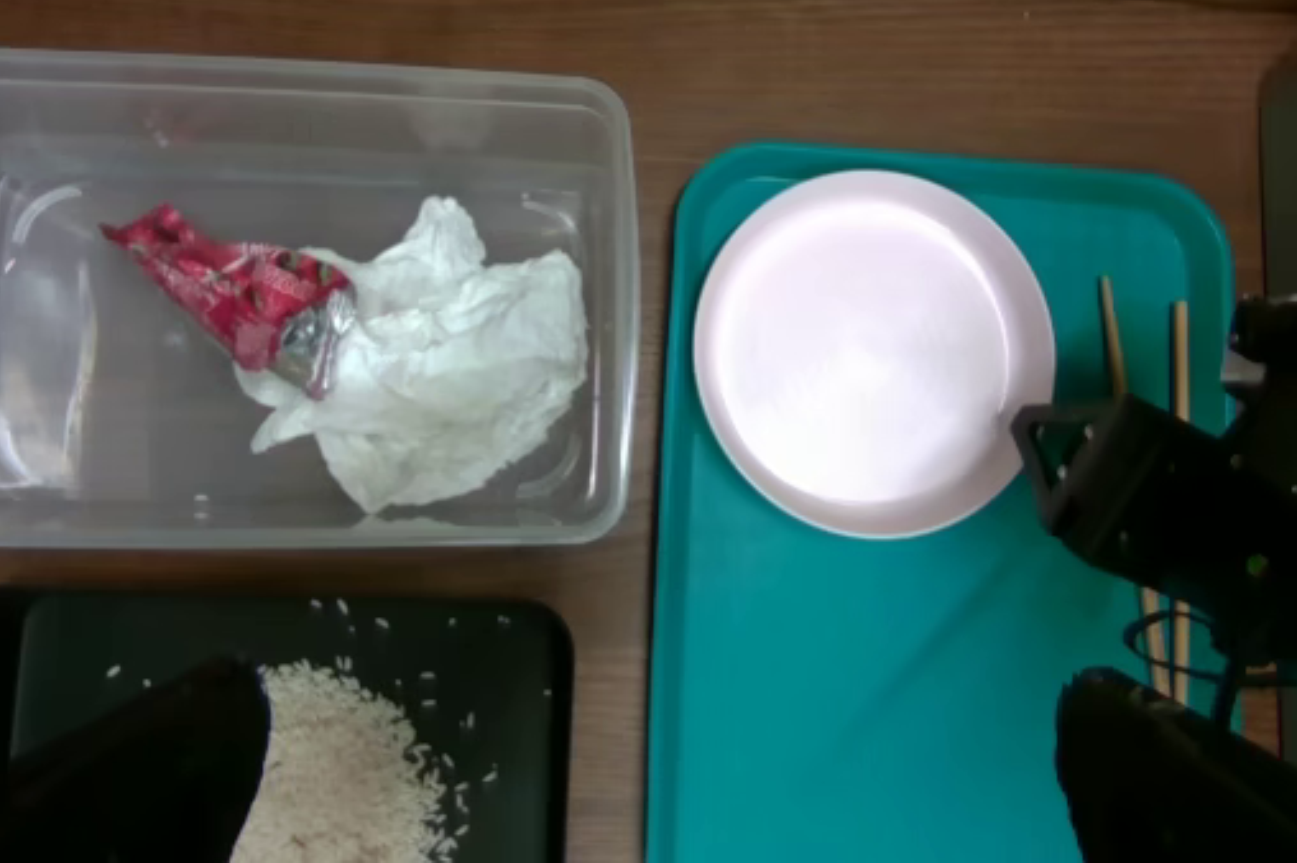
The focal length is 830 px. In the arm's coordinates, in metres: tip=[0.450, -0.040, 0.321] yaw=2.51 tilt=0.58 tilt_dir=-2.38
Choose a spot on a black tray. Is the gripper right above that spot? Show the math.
Black tray: at (31, 644)
Going straight down, the gripper lands at: (587, 546)
Gap right in the picture: about -0.259 m
Gap up in the picture: about -0.049 m
Picture right, in the arm's axes = (cos(yaw), sin(yaw)) = (cos(2.51), sin(2.51)) = (-0.807, 0.590)
Picture up, in the arm's axes = (-sin(yaw), cos(yaw)) = (-0.590, -0.807)
Move = gap right * picture right + gap up * picture up = -0.259 * (-0.807, 0.590) + (-0.049) * (-0.590, -0.807) = (0.238, -0.113) m
Target = tip + move = (0.450, -0.040) + (0.238, -0.113) = (0.688, -0.153) m
Distance to move = sqrt(0.238^2 + (-0.113)^2) = 0.263 m
Lined up (within 0.02 m)? 0.263 >= 0.02, so no
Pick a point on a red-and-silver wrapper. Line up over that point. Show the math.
Red-and-silver wrapper: at (264, 297)
Going straight down, the gripper lands at: (587, 546)
Gap right in the picture: about -0.144 m
Gap up in the picture: about 0.108 m
Picture right, in the arm's axes = (cos(yaw), sin(yaw)) = (cos(2.51), sin(2.51)) = (-0.807, 0.590)
Picture up, in the arm's axes = (-sin(yaw), cos(yaw)) = (-0.590, -0.807)
Move = gap right * picture right + gap up * picture up = -0.144 * (-0.807, 0.590) + 0.108 * (-0.590, -0.807) = (0.052, -0.172) m
Target = tip + move = (0.450, -0.040) + (0.052, -0.172) = (0.502, -0.212) m
Distance to move = sqrt(0.052^2 + (-0.172)^2) = 0.180 m
Lined up before the move (within 0.02 m)? 0.180 >= 0.02, so no
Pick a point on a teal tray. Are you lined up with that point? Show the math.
Teal tray: at (864, 660)
Going straight down, the gripper lands at: (587, 546)
Gap right in the picture: about 0.141 m
Gap up in the picture: about -0.057 m
Picture right, in the arm's axes = (cos(yaw), sin(yaw)) = (cos(2.51), sin(2.51)) = (-0.807, 0.590)
Picture up, in the arm's axes = (-sin(yaw), cos(yaw)) = (-0.590, -0.807)
Move = gap right * picture right + gap up * picture up = 0.141 * (-0.807, 0.590) + (-0.057) * (-0.590, -0.807) = (-0.080, 0.129) m
Target = tip + move = (0.450, -0.040) + (-0.080, 0.129) = (0.370, 0.089) m
Distance to move = sqrt((-0.080)^2 + 0.129^2) = 0.152 m
Lined up (within 0.02 m)? 0.152 >= 0.02, so no
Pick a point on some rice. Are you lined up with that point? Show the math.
Rice: at (348, 800)
Going straight down, the gripper lands at: (587, 546)
Gap right in the picture: about -0.110 m
Gap up in the picture: about -0.119 m
Picture right, in the arm's axes = (cos(yaw), sin(yaw)) = (cos(2.51), sin(2.51)) = (-0.807, 0.590)
Picture up, in the arm's axes = (-sin(yaw), cos(yaw)) = (-0.590, -0.807)
Move = gap right * picture right + gap up * picture up = -0.110 * (-0.807, 0.590) + (-0.119) * (-0.590, -0.807) = (0.159, 0.031) m
Target = tip + move = (0.450, -0.040) + (0.159, 0.031) = (0.609, -0.009) m
Distance to move = sqrt(0.159^2 + 0.031^2) = 0.162 m
Lined up (within 0.02 m)? 0.162 >= 0.02, so no
